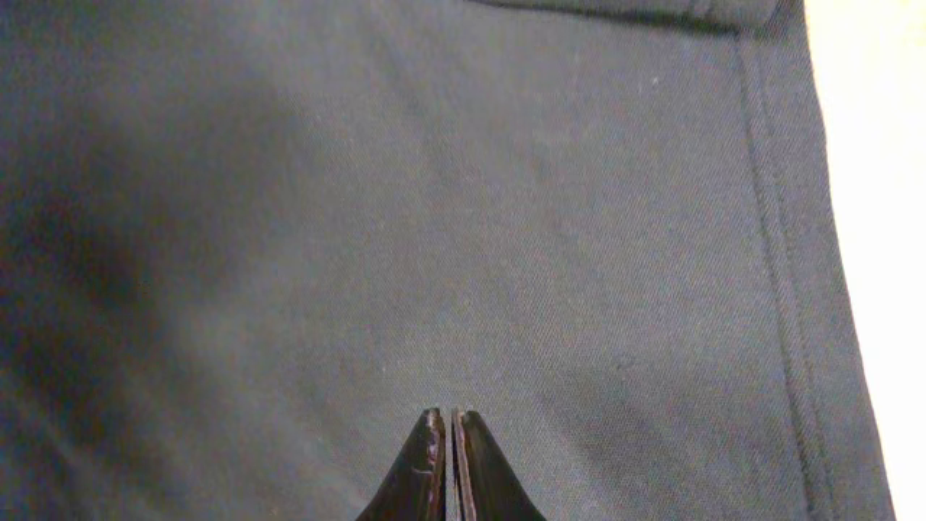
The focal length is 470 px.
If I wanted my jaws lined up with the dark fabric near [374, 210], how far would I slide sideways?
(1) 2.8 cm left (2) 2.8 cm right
(1) 2.8 cm left
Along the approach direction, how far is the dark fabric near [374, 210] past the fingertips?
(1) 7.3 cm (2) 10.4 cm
(1) 7.3 cm
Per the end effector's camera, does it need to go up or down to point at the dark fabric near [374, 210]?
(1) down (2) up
(2) up
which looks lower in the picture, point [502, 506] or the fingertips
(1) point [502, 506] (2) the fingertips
(1) point [502, 506]
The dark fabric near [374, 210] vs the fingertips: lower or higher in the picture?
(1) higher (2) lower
(1) higher
